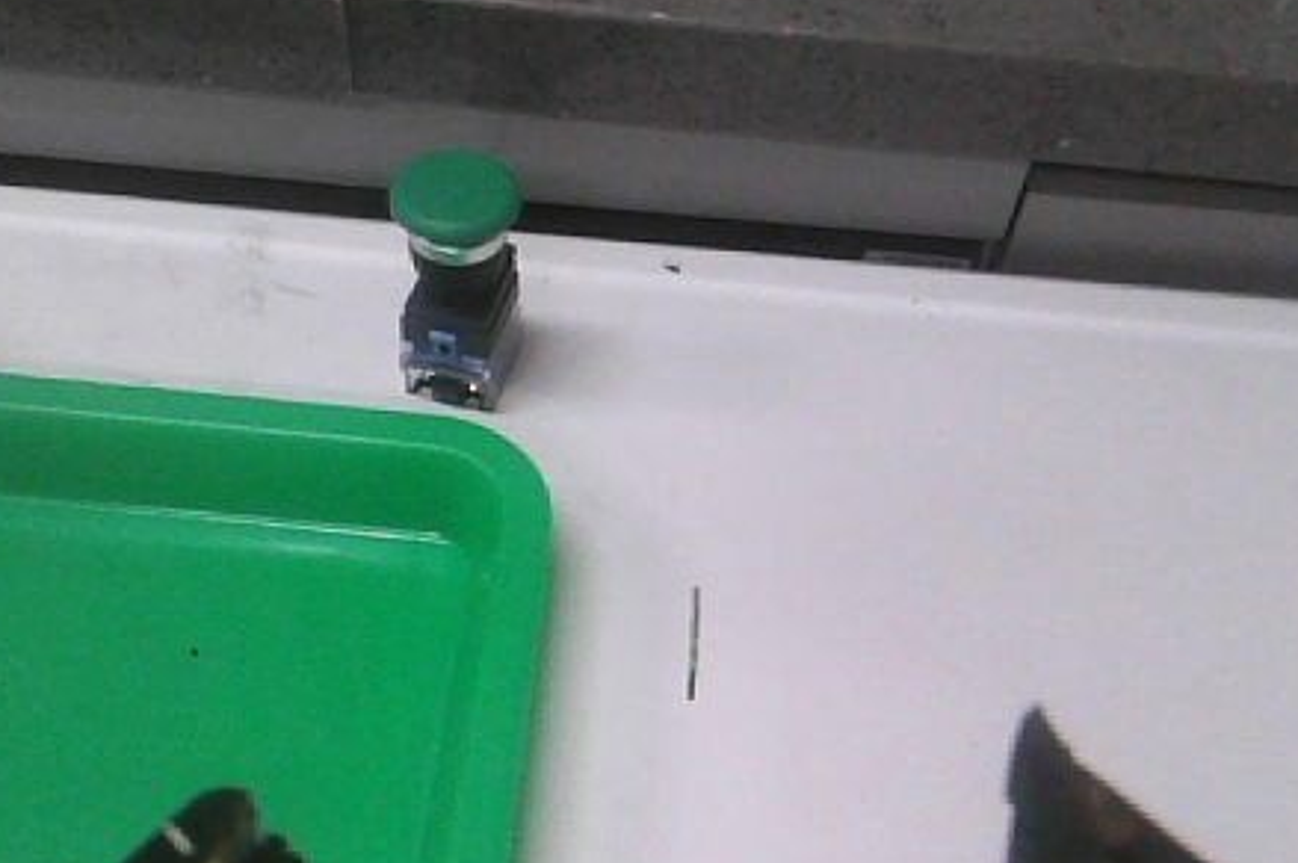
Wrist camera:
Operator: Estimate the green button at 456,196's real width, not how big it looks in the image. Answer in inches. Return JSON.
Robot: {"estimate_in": 1.5}
